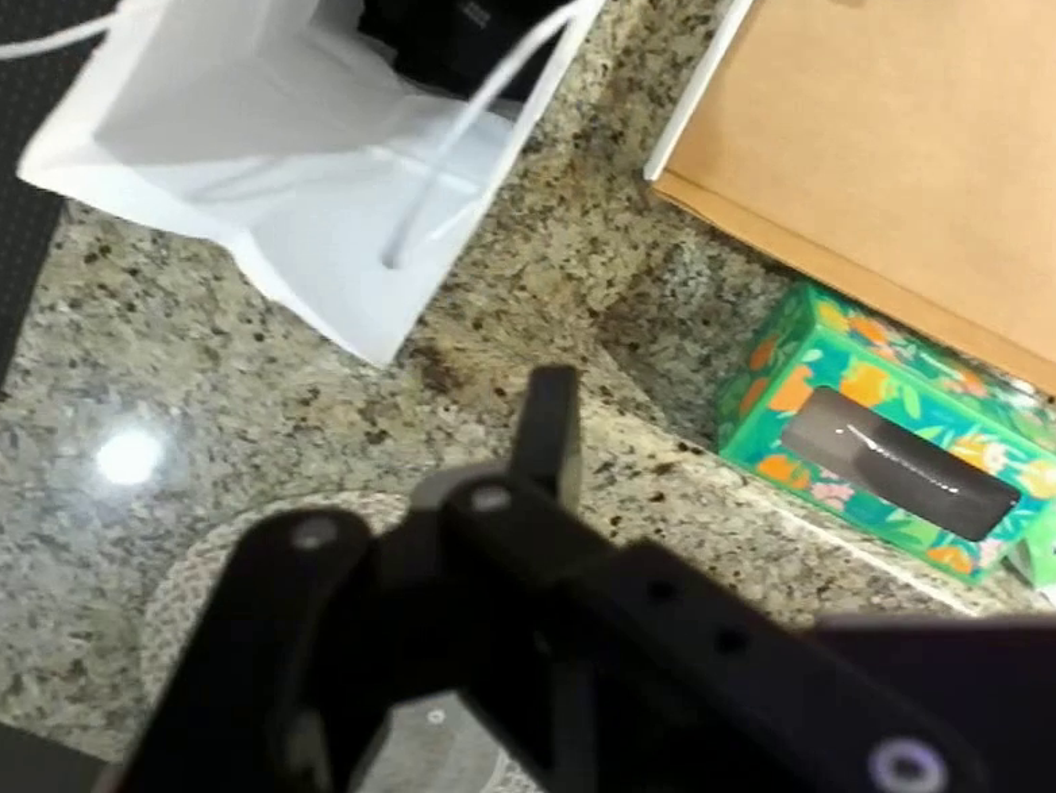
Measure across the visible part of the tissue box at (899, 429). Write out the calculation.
Real span: about 13.9 cm
Opposite edges: (851, 523), (941, 349)
Apparent span = sqrt((941 - 851)^2 + (523 - 349)^2) = 196 px
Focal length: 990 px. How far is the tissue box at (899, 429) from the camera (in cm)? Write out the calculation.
Depth = focal length * real span / apparent span = 990 * 13.9 / 196 = 70.2 cm
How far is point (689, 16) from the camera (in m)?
0.646
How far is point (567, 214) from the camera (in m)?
0.708
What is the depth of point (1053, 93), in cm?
66.0
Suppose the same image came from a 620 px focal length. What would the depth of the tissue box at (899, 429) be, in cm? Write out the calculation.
Depth = focal length * real span / apparent span = 620 * 13.9 / 196 = 44.0 cm
